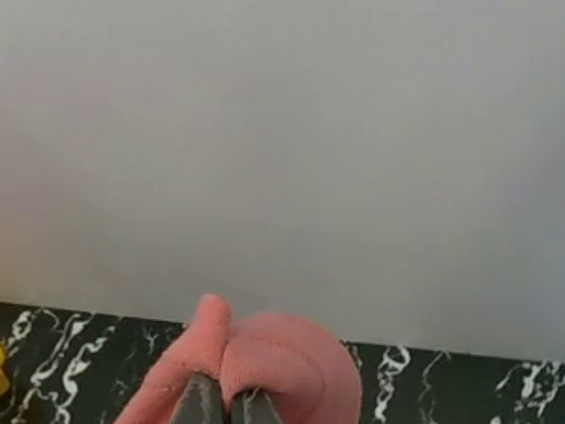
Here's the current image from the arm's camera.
(1) Which is the more distant of point x=366, y=121 and point x=36, y=181?
(A) point x=366, y=121
(B) point x=36, y=181
Solution: B
(2) Find the depth of point x=370, y=353.
(A) 347 mm
(B) 757 mm
Solution: B
(3) Between point x=370, y=353 and point x=541, y=302, what's the distance?
(A) 97 mm
(B) 52 mm
(C) 181 mm
Solution: C
(4) Point x=541, y=302 — depth?
(A) 1595 mm
(B) 1027 mm
(C) 2478 mm
(D) 661 mm
Solution: D
(5) I want to know how far point x=335, y=45 is from the camera.
(A) 758 mm
(B) 536 mm
Solution: B
(6) What's the distance from my viewpoint to point x=453, y=197?
(A) 294 mm
(B) 604 mm
Solution: B
(7) Depth estimate for point x=308, y=23, please.
(A) 889 mm
(B) 528 mm
Solution: B
